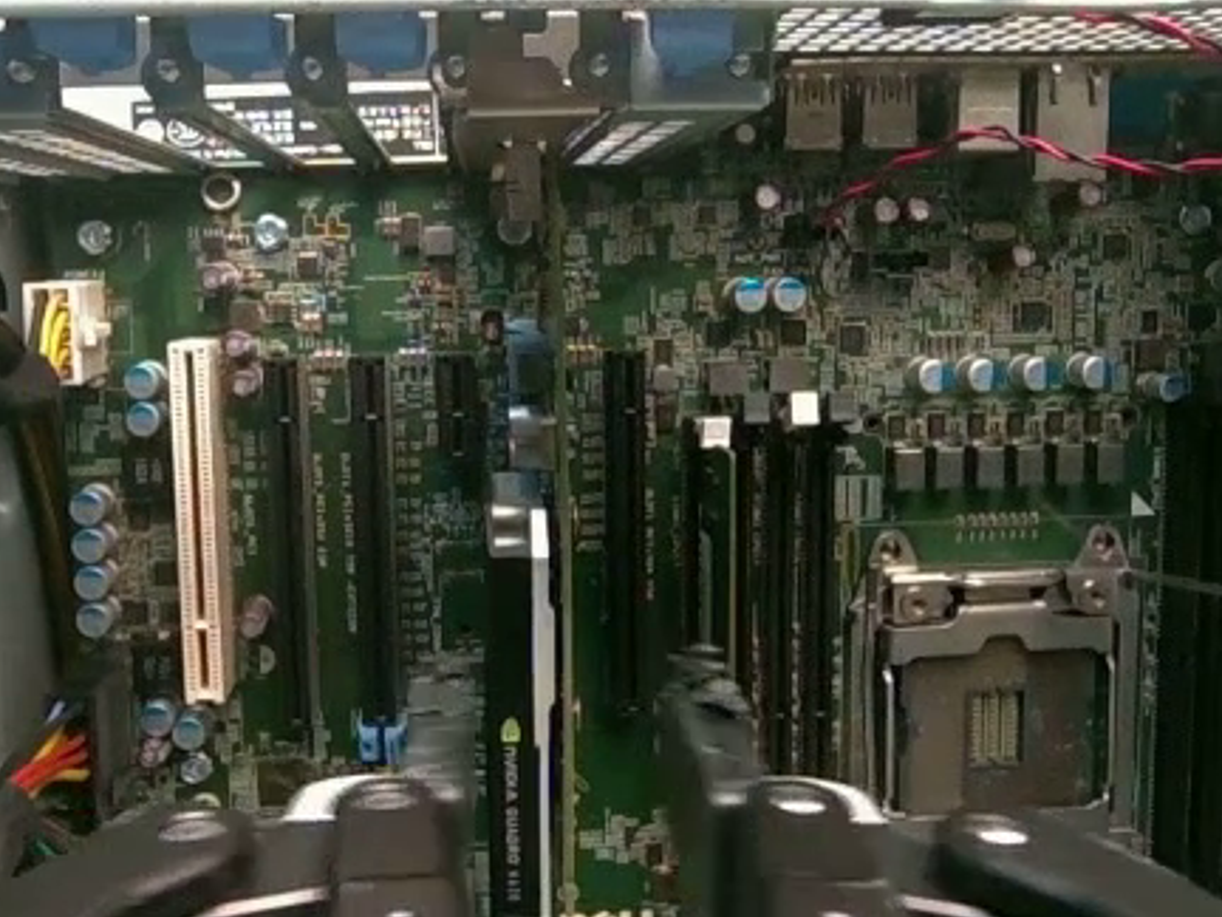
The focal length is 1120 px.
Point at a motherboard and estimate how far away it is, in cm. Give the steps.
Position in the image: (736, 400)
Edge pixels: (91, 640), (1170, 476)
Apparent size = √((1170 − 91)² + (640 − 476)²) = 1091 px
Actual size ≈ 27.5 cm
Depth = focal length × actual size / apparent size = 1120 × 27.5 / 1091 = 28.2 cm
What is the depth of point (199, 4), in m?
0.119
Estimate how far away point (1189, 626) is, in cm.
28.5
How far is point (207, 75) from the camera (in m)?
0.159
